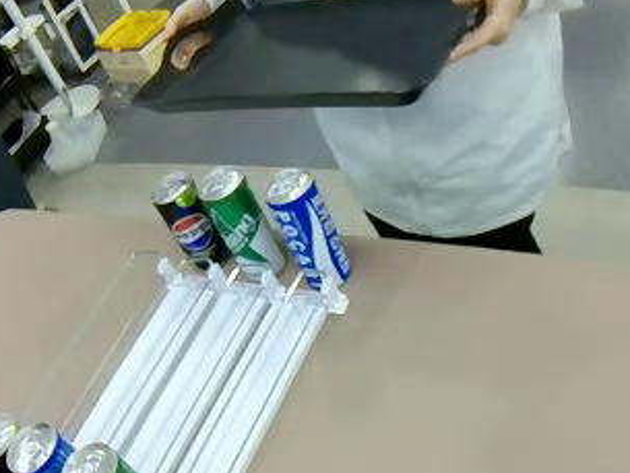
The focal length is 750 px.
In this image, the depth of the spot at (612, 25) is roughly 2.66 meters.
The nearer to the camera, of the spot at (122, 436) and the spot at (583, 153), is the spot at (122, 436).
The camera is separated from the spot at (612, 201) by 2.00 meters.
